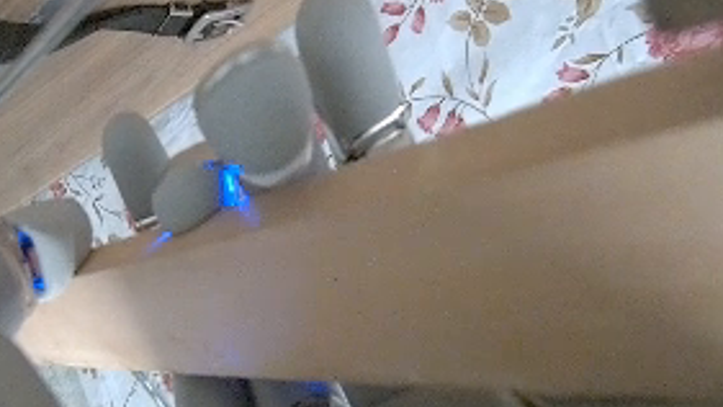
* **point (611, 19) depth:** 529 mm.
* **point (605, 29) vs point (3, 158) nearer:** Point (605, 29).
* **viewer distance to point (526, 16):** 554 mm.
* **point (181, 68) → point (3, 158) length:** 256 mm.
* **point (526, 16) distance from point (611, 19):** 64 mm.
